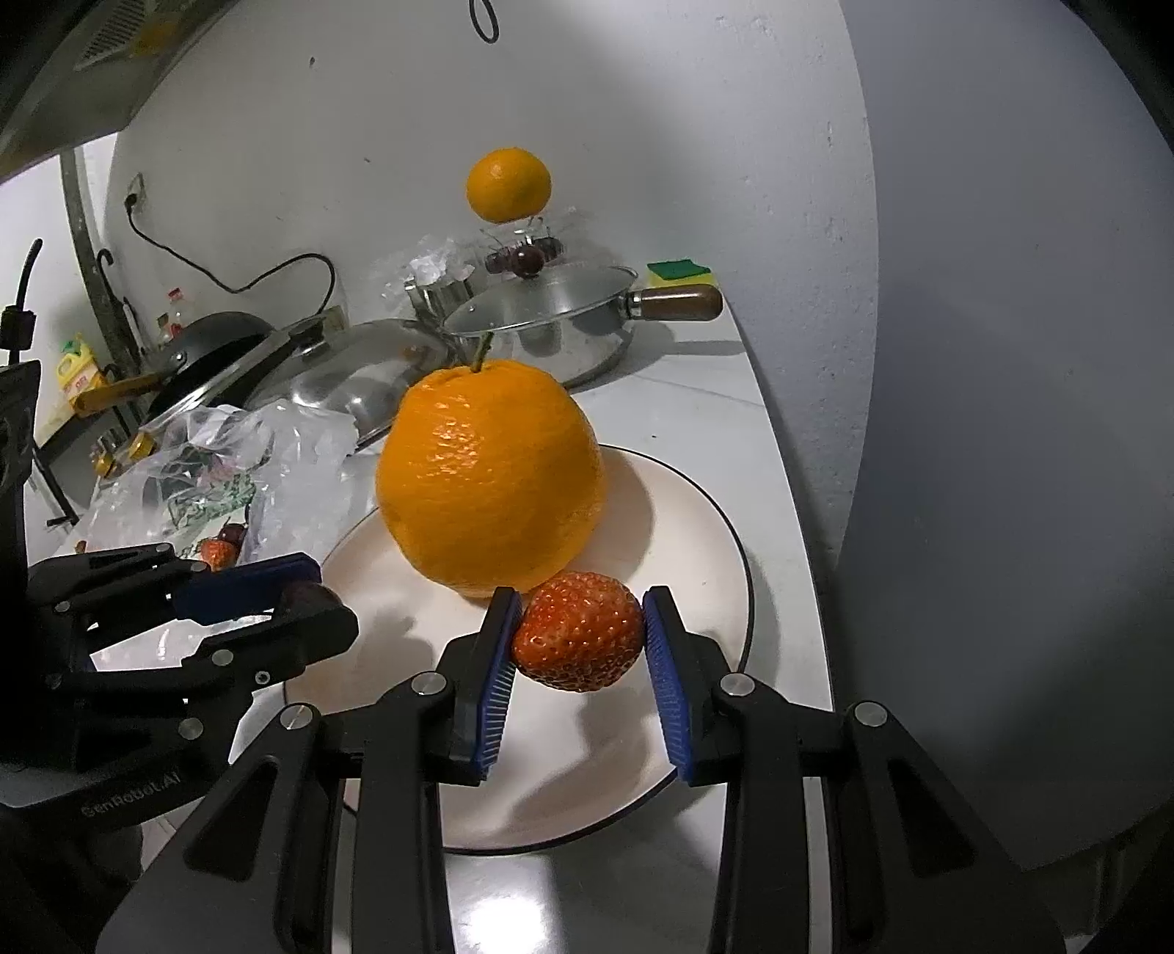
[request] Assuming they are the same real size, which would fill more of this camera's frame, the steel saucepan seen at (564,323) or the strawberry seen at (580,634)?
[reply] The strawberry
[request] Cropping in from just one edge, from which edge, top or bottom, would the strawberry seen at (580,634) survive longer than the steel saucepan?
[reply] Top
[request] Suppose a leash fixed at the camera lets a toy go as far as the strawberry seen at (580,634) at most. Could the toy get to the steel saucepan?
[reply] No
